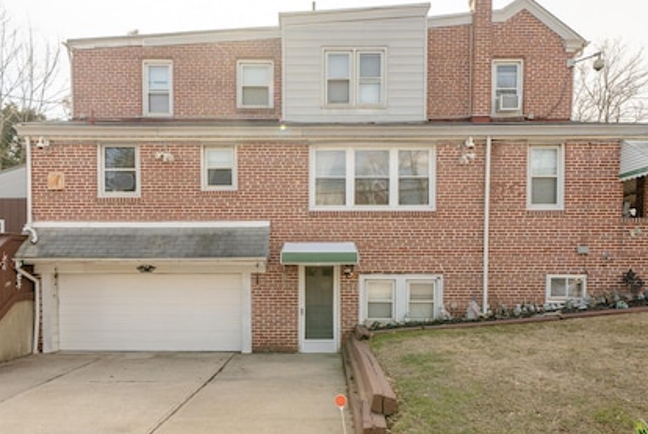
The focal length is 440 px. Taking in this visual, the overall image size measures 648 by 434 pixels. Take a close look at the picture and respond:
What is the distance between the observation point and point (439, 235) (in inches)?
407

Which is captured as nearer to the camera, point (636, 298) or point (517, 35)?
point (636, 298)

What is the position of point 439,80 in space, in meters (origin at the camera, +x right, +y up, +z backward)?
(3.13, 3.73, -12.02)

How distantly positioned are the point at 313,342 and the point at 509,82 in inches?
349

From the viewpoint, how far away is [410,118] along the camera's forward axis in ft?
37.0

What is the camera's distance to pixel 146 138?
33.8 ft

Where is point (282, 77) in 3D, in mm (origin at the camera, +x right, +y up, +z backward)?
(-1091, 3654, -11476)

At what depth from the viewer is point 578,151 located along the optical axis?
1030cm

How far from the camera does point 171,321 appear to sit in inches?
415

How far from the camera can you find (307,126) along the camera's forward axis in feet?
33.6

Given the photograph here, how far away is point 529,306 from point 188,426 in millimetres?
7834

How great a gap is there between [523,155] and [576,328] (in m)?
3.94

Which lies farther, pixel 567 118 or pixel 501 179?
pixel 567 118

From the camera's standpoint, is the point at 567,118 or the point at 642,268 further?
the point at 567,118

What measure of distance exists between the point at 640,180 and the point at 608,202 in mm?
1601

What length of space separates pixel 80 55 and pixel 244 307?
852 centimetres

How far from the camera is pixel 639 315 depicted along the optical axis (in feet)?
30.3

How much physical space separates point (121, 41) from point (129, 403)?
32.3 ft

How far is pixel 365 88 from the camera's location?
11.4 m

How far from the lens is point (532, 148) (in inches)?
409

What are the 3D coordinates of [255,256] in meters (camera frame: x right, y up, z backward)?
(-1.48, -0.83, -9.57)
